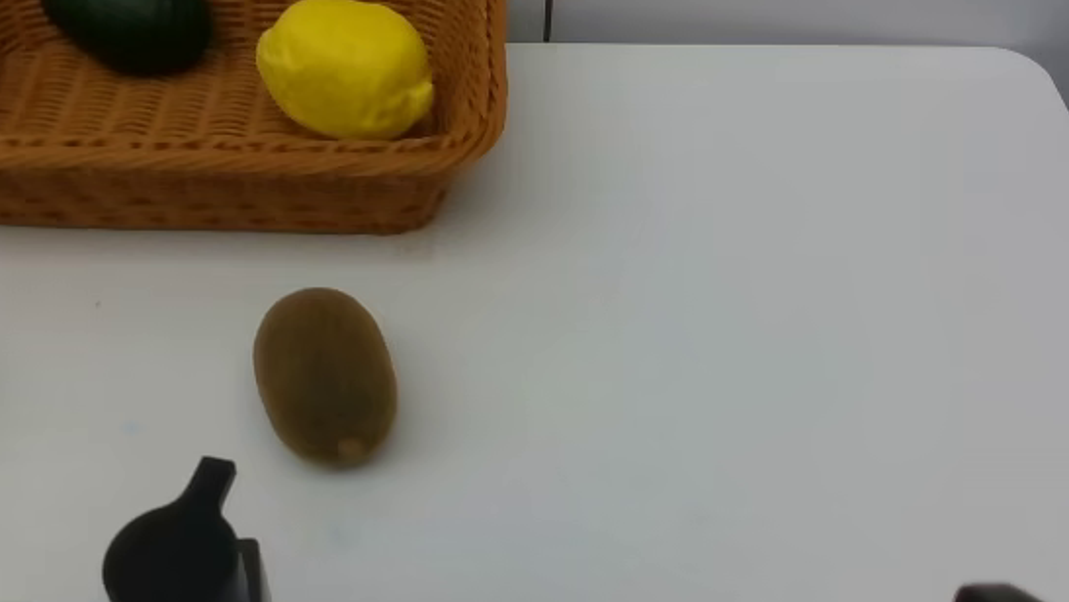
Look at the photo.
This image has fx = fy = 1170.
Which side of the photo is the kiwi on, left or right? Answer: Left
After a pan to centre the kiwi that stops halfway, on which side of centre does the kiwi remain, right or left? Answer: Left
